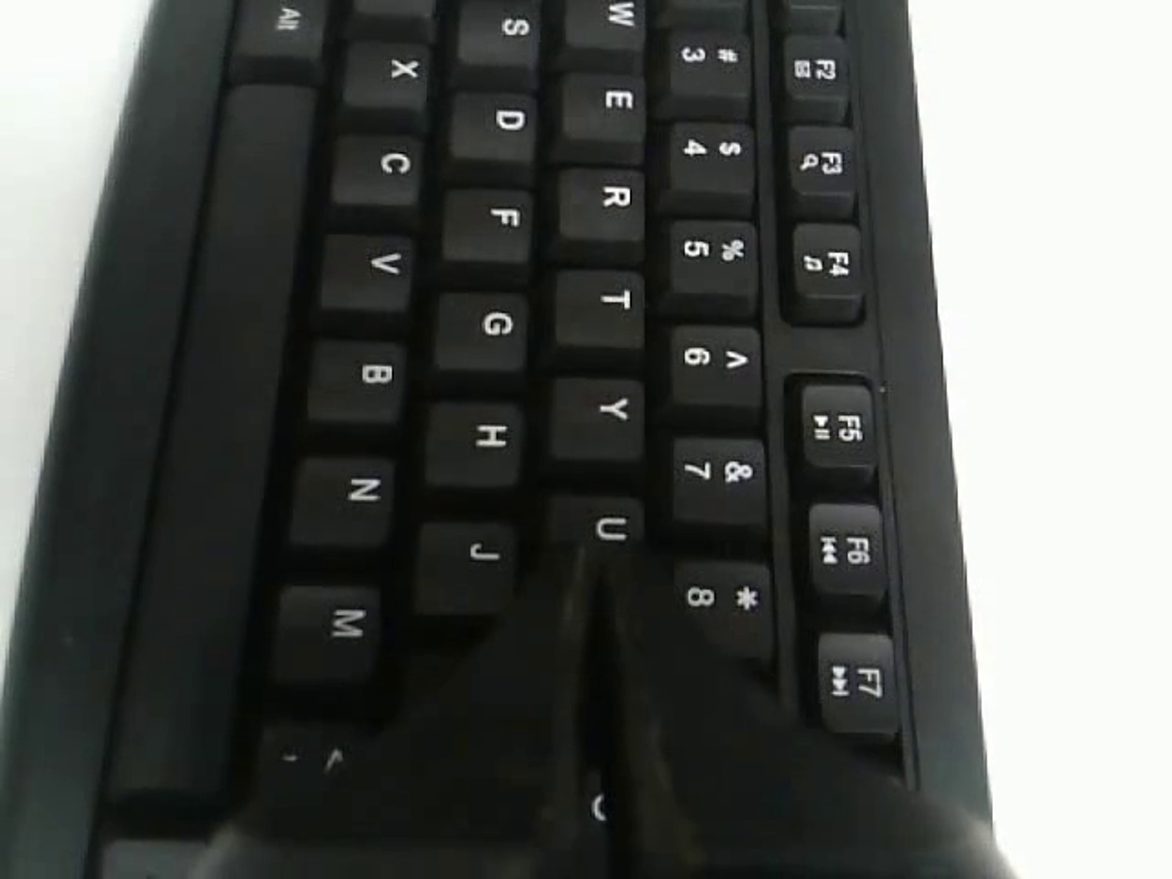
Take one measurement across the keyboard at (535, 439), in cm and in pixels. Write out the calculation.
True span ≈ 14.1 cm
Edge pixels: (52, 439), (947, 439)
Span in the image = 947 - 52 = 895 px
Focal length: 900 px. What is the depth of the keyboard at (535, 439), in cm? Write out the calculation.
Distance from the camera = focal length · true span / span in the image = 900 · 14.1 / 895 = 14.2 cm
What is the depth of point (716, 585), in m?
0.132
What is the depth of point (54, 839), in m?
0.121
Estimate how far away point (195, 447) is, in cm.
13.8
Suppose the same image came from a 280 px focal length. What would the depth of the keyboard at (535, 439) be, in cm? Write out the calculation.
Distance from the camera = focal length · true span / span in the image = 280 · 14.1 / 895 = 4.4 cm
